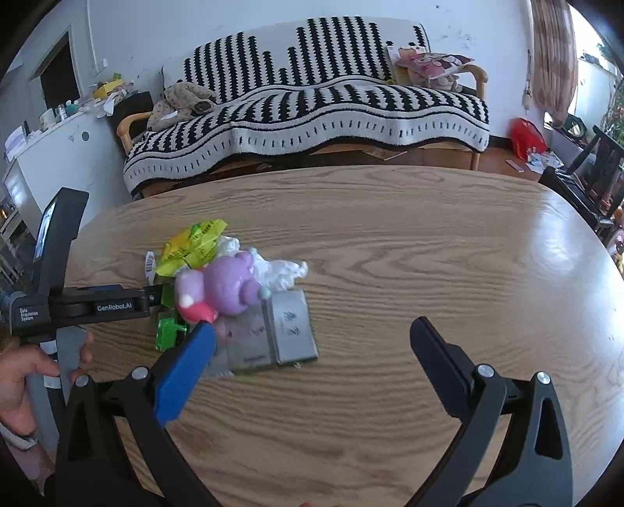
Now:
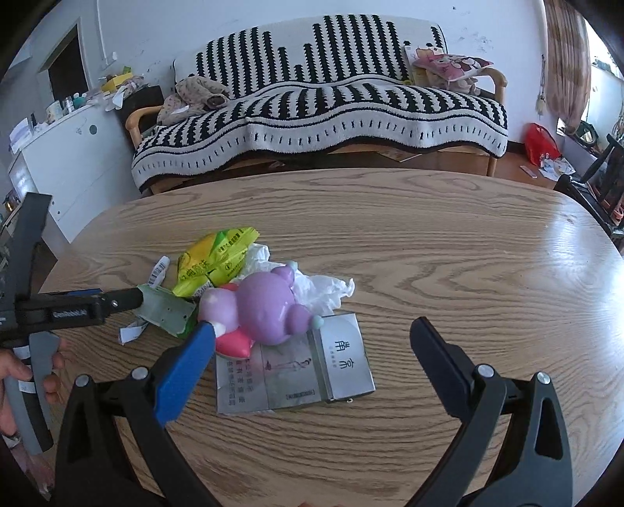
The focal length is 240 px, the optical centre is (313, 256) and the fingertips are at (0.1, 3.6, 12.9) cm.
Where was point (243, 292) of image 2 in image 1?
[208, 271]
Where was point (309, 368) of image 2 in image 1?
[262, 336]
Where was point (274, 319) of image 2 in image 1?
[231, 291]
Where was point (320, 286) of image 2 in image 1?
[277, 268]
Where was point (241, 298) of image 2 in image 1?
[207, 276]
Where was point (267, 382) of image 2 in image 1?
[228, 348]
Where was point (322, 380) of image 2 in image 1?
[272, 345]
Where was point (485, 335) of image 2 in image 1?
[433, 313]
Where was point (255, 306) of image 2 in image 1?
[217, 281]
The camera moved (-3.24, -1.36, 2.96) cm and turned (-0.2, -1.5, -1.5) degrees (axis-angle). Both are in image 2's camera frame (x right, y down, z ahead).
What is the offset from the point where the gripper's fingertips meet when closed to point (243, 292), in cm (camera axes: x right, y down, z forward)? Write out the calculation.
Same point in image 1: (208, 271)
Lens distortion: too large to triangulate
Estimated depth ≈ 14.3 cm
Right of the camera ≈ -4.4 cm
Down from the camera ≈ 2.3 cm
From the fingertips = (right, down, depth) - fingertips = (-4.4, 2.3, 14.3) - (0.1, 3.6, 12.9) = (-4.5, -1.3, 1.4) cm
Between the fingers? no
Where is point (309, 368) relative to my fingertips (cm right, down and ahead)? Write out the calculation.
Same point in image 1: (262, 336)
Lens distortion: too large to triangulate
Estimated depth ≈ 14.0 cm
Right of the camera ≈ -0.3 cm
Down from the camera ≈ 7.1 cm
From the fingertips = (right, down, depth) - fingertips = (-0.3, 7.1, 14.0) - (0.1, 3.6, 12.9) = (-0.4, 3.5, 1.1) cm
Between the fingers? no
